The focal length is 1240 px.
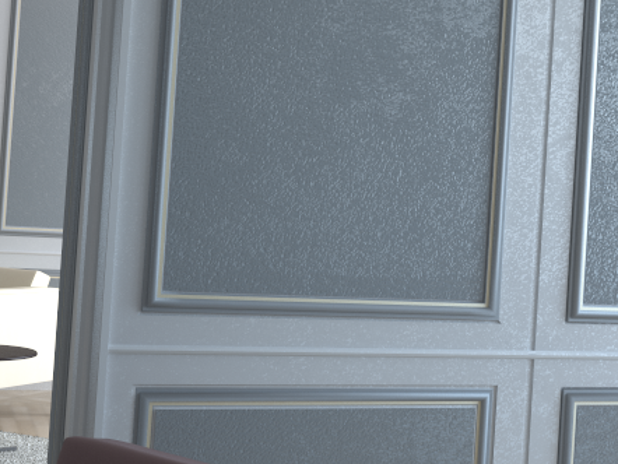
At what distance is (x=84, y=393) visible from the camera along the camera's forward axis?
2.65 metres

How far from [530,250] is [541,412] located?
0.39 meters

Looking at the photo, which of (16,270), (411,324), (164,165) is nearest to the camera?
(164,165)

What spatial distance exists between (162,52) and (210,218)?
1.20 ft

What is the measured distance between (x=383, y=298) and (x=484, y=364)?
11.6 inches

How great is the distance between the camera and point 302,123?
2.74 m

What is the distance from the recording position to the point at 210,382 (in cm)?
271

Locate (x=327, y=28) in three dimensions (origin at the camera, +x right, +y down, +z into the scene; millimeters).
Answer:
(42, -451, 2744)

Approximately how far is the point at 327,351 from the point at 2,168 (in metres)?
3.71

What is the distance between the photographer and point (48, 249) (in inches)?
244

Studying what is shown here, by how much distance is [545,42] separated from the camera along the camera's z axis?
2.90 m

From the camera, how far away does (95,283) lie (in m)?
2.65

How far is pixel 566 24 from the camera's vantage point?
2.91m

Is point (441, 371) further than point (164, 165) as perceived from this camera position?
Yes

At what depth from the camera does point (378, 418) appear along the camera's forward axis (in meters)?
2.81

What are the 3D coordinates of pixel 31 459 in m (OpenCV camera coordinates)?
(-0.98, 0.81, 4.61)

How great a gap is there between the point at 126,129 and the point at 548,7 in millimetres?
1032

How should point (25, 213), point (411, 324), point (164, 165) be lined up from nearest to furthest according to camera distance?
1. point (164, 165)
2. point (411, 324)
3. point (25, 213)

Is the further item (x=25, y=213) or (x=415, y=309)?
(x=25, y=213)

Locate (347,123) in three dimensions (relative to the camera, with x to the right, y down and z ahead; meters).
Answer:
(0.09, -0.24, 2.77)

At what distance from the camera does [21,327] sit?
5284 millimetres

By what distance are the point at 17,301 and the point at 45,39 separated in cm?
150

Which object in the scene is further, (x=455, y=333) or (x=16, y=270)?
(x=16, y=270)
